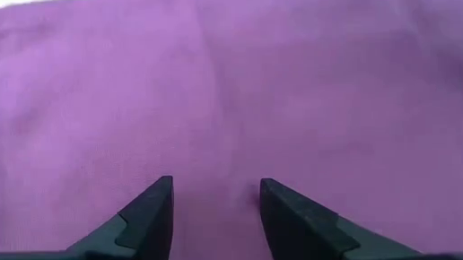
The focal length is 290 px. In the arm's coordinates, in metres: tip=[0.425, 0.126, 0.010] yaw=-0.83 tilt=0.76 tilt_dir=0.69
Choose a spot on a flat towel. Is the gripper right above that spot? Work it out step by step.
Flat towel: at (214, 171)
Spot straight below the gripper: (214, 194)
Offset right in the image ~ 0.000 m
Offset up in the image ~ 0.009 m
Image right, in the arm's axes = (cos(yaw), sin(yaw)) = (cos(-0.83), sin(-0.83)) = (0.675, -0.738)
Image up, in the arm's axes = (-sin(yaw), cos(yaw)) = (0.738, 0.675)
Move = offset right * image right + offset up * image up = 0.000 * (0.675, -0.738) + 0.009 * (0.738, 0.675) = (0.007, 0.006) m
Goal = tip + move = (0.425, 0.126) + (0.007, 0.006) = (0.432, 0.132) m
Distance to move = sqrt(0.007**2 + 0.006**2) = 0.009 m
Lined up (within 0.02 m)? 0.009 < 0.02, so yes
